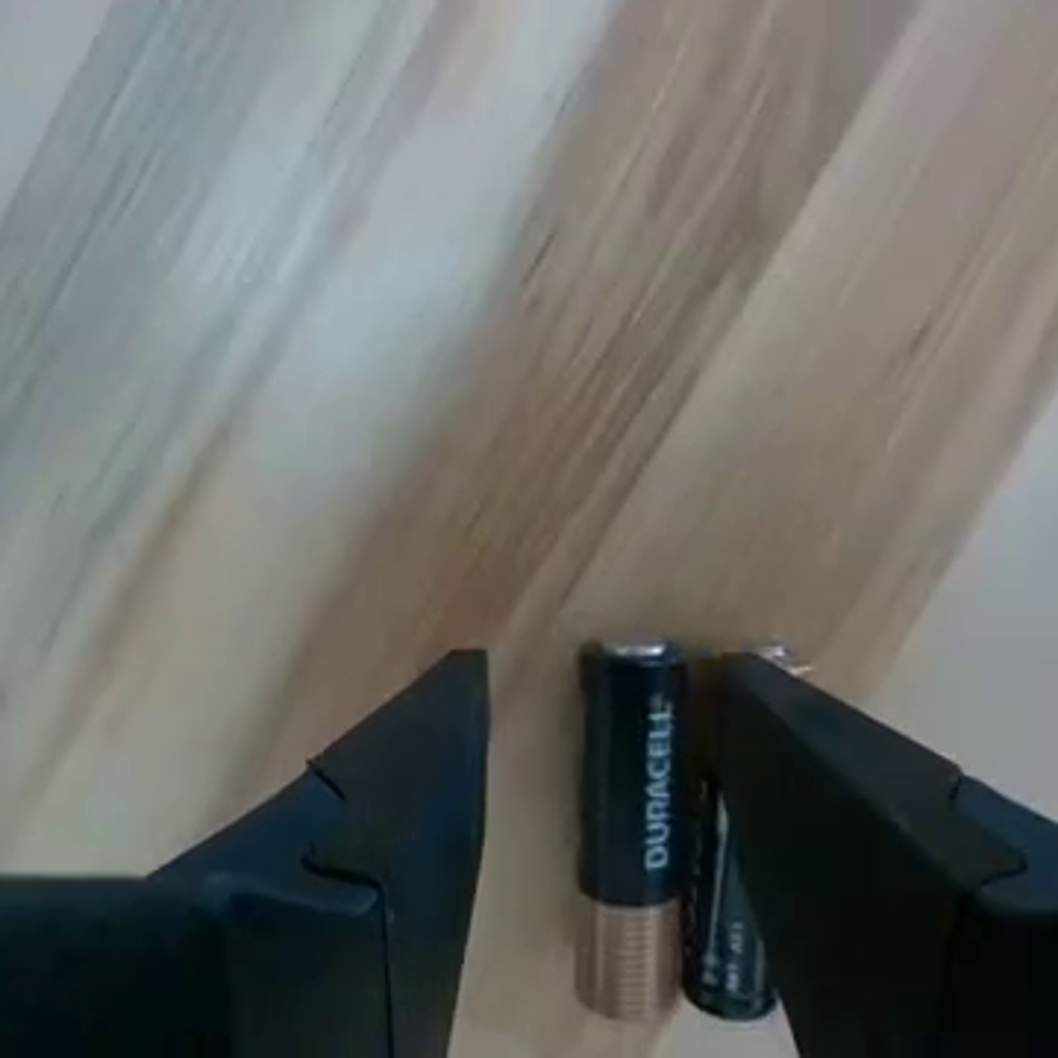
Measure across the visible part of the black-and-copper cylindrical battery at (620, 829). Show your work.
Actual span ≈ 1.3 cm
Endpoints: (581, 829), (678, 830)
Span in pixels = √((678 - 581)² + (830 - 829)²) = 97 px
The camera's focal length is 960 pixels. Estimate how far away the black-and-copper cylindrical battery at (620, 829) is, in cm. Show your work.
Depth = focal length · actual span / span in pixels = 960 · 1.3 / 97 = 12.9 cm
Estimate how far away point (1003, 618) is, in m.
0.134
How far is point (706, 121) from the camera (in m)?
0.122
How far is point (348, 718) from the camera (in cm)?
12.9
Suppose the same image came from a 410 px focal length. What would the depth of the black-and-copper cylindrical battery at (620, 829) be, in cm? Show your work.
Depth = focal length · actual span / span in pixels = 410 · 1.3 / 97 = 5.5 cm
